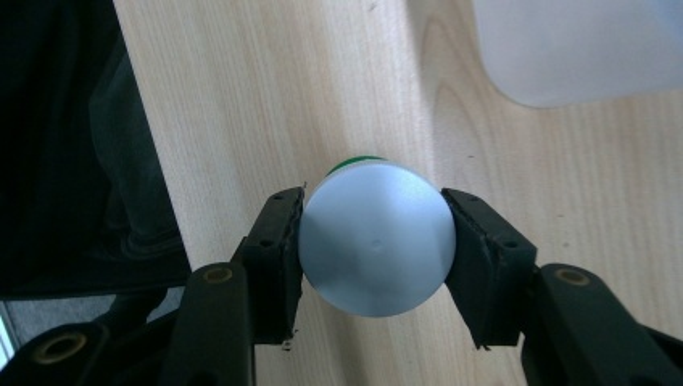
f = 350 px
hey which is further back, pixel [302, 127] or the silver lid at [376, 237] Pixel [302, 127]
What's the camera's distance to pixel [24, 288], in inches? Roughly 11.3in
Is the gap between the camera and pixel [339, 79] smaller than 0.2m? Yep
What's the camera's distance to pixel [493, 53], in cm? Roughly 15.0cm
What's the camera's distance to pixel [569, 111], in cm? Roughly 15.3cm
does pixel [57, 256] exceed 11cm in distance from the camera Yep
